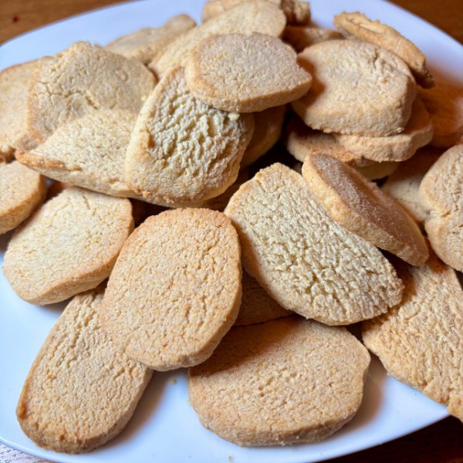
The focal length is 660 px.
The 3D distance between the surface at (189, 311) and the shortbread cookie at pixel (279, 382) comes to 4.0cm.
From where the picture was taken, the shortbread cookie at pixel (279, 382) is about 22.8cm away.
The camera depth at the surface at (189, 311) is 22.3cm.
The surface at (309, 237) sits 24.0cm from the camera.
The real-world distance between the surface at (309, 237) and the surface at (235, 358) is approximately 5.1cm.
The camera depth at the surface at (200, 125) is 25.2cm.
The surface at (235, 358) sits 23.3cm from the camera.
